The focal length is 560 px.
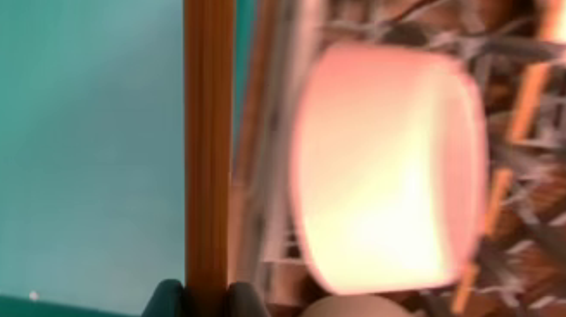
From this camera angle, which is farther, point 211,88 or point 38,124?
point 38,124

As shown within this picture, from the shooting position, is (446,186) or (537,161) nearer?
(446,186)

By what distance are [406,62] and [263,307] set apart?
0.162m

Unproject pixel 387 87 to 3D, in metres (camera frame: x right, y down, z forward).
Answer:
(0.039, -0.028, 0.220)

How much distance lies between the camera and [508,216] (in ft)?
1.169

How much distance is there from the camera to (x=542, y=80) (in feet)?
1.085

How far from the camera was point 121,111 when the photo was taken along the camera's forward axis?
330mm

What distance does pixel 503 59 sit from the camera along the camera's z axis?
1.073ft

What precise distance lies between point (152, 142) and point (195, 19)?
0.891ft

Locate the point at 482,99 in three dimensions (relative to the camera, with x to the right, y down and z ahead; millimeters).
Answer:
(111, -35, 333)

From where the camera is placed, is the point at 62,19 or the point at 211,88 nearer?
the point at 211,88

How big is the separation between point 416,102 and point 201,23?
0.505ft

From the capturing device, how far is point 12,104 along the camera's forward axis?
1.064ft

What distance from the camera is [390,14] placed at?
1.049 feet

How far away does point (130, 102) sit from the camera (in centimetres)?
32.9

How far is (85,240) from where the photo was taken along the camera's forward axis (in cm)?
34.9

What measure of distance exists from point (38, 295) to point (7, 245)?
0.039 m

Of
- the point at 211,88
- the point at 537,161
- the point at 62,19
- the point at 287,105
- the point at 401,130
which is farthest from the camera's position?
the point at 537,161

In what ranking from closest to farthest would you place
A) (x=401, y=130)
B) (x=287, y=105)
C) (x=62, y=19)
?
1. (x=401, y=130)
2. (x=287, y=105)
3. (x=62, y=19)

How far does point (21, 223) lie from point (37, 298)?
52 mm

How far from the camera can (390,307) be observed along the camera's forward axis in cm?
31.7

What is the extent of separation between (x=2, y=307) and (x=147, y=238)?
106mm

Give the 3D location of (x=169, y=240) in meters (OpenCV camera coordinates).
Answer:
(-0.072, 0.051, 0.352)
